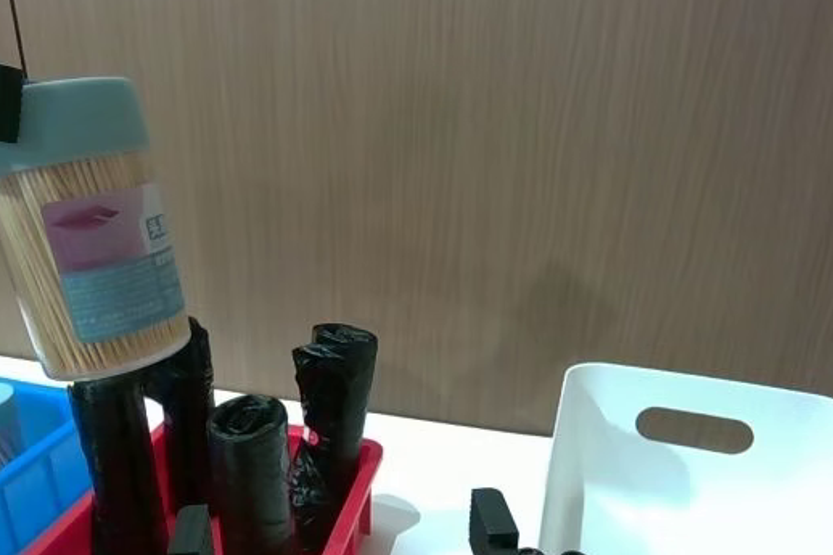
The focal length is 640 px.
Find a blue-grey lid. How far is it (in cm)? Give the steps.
Pixel: (77, 119)
Edge pixels: (44, 83), (60, 163)
Apparent size = sqrt((60 - 44)^2 + (163 - 83)^2) = 82 px
Actual size: about 1.9 cm
Depth = focal length * actual size / apparent size = 640 * 1.9 / 82 = 14.8 cm
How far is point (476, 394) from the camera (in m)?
0.61
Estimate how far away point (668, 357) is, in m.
0.54
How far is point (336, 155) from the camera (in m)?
0.57
